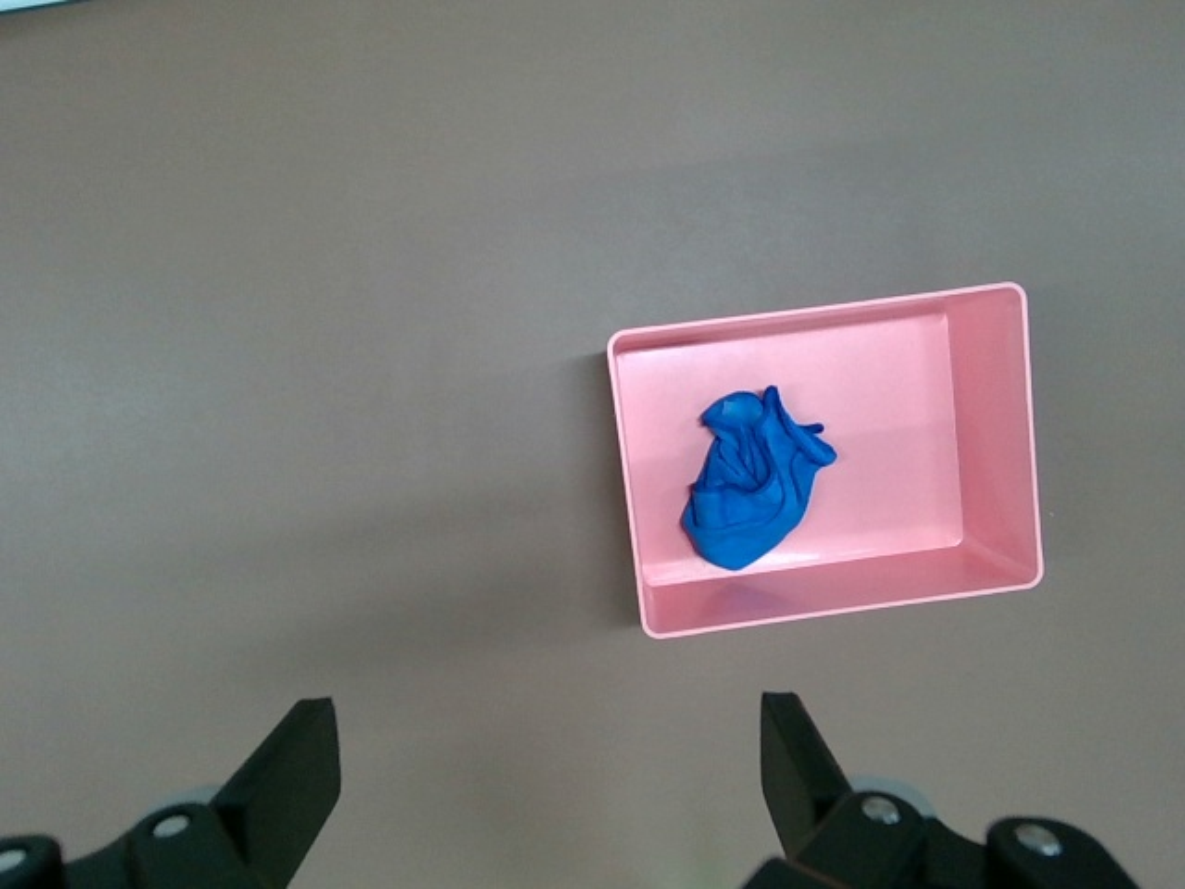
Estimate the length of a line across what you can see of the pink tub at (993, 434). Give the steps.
Real size ≈ 33.1 cm
Edges: (625, 486), (1034, 435)
Apparent size = sqrt((1034 - 625)^2 + (486 - 435)^2) = 412 px
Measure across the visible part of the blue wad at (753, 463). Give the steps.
Real size ≈ 14.8 cm
Edges: (702, 556), (784, 409)
Apparent size = sqrt((784 - 702)^2 + (556 - 409)^2) = 168 px
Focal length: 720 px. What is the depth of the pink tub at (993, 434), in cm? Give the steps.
Distance from the camera = focal length * real size / apparent size = 720 * 33.1 / 412 = 57.8 cm
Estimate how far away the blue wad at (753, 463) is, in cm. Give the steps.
Distance from the camera = focal length * real size / apparent size = 720 * 14.8 / 168 = 63.4 cm
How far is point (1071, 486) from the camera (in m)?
0.653
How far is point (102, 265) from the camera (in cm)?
61.5
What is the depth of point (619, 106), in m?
0.607
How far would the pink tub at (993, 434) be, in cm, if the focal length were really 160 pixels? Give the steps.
Distance from the camera = focal length * real size / apparent size = 160 * 33.1 / 412 = 12.9 cm
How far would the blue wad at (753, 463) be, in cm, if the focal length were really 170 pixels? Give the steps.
Distance from the camera = focal length * real size / apparent size = 170 * 14.8 / 168 = 15.0 cm
